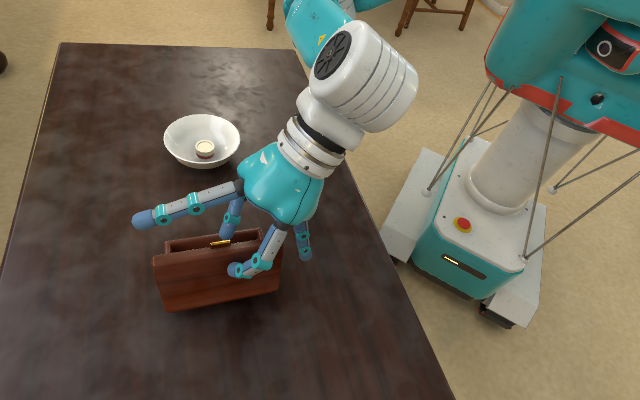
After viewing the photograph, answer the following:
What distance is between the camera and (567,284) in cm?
111.3

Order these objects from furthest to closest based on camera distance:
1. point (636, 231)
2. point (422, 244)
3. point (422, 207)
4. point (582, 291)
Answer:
point (636, 231) → point (582, 291) → point (422, 207) → point (422, 244)

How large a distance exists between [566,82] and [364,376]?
61.6 centimetres

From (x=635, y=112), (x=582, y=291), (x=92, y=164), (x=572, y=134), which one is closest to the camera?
(x=92, y=164)

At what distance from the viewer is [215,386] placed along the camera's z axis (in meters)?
0.376

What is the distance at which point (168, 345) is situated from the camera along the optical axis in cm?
39.2

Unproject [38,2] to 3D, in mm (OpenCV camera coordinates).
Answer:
(-1251, -878, 1538)

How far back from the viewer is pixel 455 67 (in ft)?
6.315

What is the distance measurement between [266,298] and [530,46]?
1.902 ft

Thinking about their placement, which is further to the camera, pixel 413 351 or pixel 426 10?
pixel 426 10

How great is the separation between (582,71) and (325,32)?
1.780 ft

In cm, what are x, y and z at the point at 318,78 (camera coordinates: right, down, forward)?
(-0.1, -9.5, 27.0)

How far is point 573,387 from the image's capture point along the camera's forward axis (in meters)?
0.902

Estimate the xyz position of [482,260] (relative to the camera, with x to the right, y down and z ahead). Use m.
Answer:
(0.384, 0.143, 0.818)

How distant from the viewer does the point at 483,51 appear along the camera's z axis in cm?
213.5

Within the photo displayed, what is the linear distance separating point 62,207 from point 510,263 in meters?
0.880

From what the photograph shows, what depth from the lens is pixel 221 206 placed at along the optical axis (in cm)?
52.5

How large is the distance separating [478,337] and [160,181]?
0.885 m

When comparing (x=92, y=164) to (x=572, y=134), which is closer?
(x=92, y=164)

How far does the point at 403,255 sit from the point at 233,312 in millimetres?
614

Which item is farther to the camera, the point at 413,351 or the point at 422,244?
the point at 422,244

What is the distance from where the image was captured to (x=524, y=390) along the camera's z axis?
873mm

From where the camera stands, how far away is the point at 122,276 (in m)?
0.431
